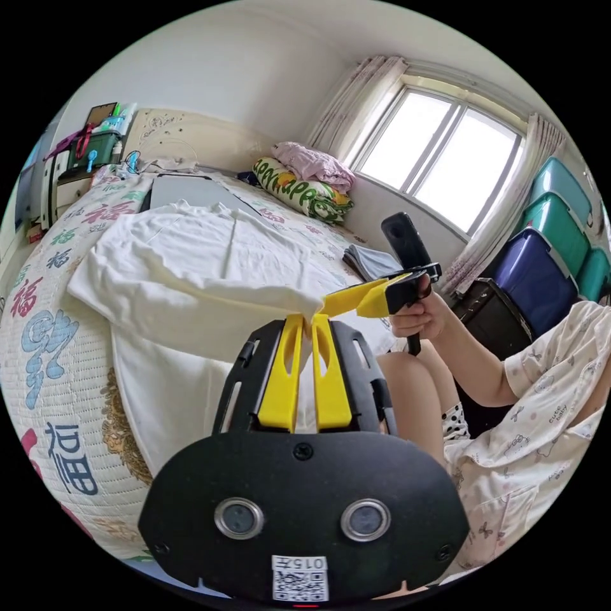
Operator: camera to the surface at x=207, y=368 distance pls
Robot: That's 291 mm.
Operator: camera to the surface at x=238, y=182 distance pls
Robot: That's 1989 mm.
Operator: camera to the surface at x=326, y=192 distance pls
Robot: That's 1870 mm.
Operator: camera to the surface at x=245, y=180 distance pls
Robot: That's 2172 mm.
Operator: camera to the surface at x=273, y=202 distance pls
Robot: That's 1785 mm.
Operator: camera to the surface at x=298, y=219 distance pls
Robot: That's 1557 mm.
